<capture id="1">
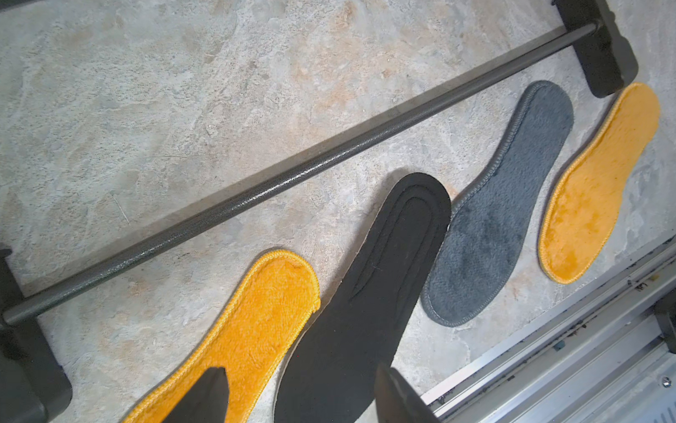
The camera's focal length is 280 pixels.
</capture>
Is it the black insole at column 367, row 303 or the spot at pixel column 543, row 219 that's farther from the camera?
spot at pixel column 543, row 219

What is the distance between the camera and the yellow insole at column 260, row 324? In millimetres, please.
206

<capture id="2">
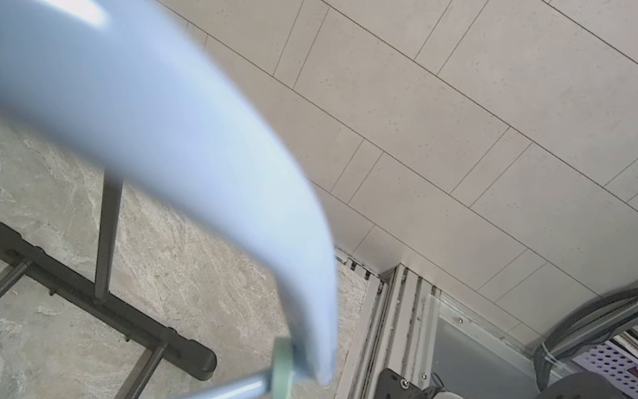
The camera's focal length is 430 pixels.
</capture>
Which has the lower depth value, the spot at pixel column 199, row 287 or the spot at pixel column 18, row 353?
spot at pixel column 18, row 353

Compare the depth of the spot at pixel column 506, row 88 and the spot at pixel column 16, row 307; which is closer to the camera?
spot at pixel column 16, row 307

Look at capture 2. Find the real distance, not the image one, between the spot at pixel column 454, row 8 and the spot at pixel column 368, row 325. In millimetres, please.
449

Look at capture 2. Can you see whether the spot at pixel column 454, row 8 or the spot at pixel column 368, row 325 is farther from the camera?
spot at pixel column 368, row 325

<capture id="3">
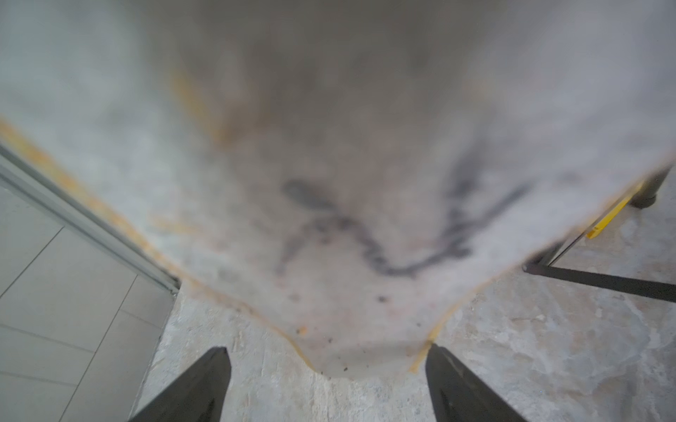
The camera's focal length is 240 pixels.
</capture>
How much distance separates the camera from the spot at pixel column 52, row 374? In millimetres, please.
247

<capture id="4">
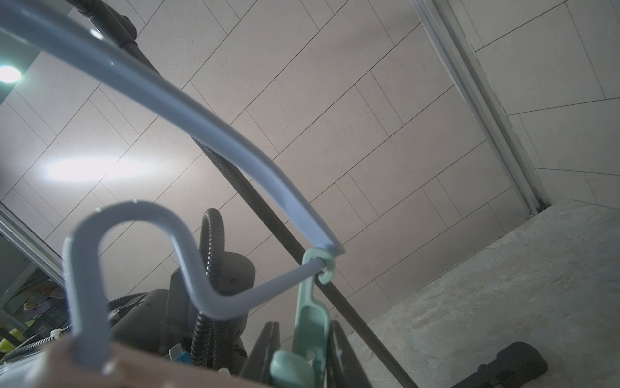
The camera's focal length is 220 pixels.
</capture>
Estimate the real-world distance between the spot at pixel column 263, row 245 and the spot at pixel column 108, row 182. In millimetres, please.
435

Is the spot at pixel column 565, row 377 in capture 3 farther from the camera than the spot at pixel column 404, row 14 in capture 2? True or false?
false

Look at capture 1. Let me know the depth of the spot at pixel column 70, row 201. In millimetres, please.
174

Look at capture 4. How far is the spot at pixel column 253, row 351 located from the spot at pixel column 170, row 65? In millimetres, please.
609

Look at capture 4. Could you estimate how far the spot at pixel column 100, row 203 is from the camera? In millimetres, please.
584

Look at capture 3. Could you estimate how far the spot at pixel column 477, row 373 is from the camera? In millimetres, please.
239

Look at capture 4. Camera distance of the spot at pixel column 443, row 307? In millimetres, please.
436

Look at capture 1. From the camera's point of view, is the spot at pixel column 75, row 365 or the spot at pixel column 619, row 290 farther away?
spot at pixel column 619, row 290

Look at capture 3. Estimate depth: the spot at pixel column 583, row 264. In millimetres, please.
273

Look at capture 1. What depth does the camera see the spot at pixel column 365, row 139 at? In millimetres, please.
240

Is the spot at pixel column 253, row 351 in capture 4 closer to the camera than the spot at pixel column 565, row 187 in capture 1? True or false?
true

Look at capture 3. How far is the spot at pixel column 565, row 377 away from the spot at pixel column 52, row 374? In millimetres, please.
518

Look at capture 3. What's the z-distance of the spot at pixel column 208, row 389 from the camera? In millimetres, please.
77

